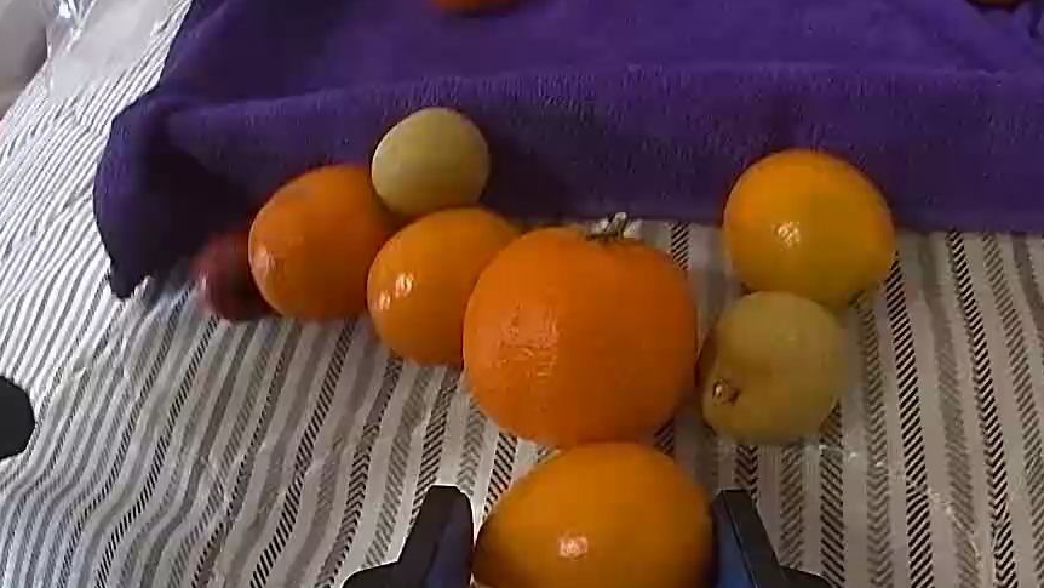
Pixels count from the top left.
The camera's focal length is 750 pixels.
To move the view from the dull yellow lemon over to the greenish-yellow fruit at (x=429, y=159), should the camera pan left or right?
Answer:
left
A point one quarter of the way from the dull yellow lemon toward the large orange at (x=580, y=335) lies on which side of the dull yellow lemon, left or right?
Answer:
left
